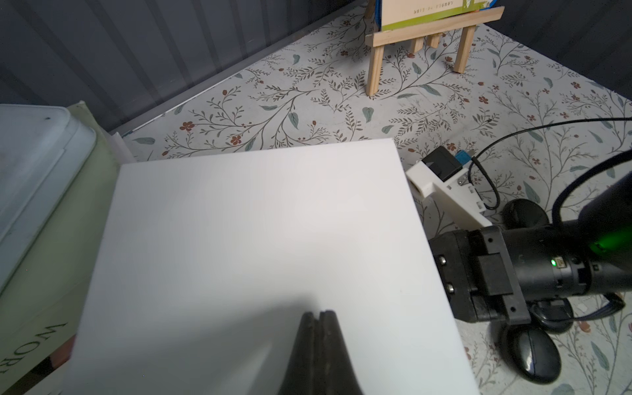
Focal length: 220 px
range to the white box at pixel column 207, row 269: 10.5cm
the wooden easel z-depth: 32.1cm
